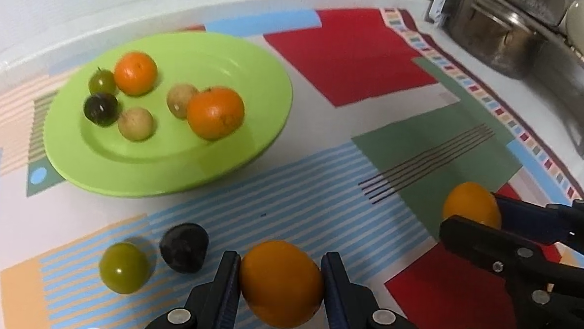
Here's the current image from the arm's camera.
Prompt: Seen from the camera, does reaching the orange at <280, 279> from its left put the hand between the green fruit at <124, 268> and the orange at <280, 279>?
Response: yes

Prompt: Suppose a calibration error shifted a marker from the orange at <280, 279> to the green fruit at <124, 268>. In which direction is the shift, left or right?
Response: left

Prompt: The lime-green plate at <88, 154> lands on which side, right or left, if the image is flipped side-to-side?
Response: right

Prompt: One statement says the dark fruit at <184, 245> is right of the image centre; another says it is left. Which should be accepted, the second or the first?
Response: the second

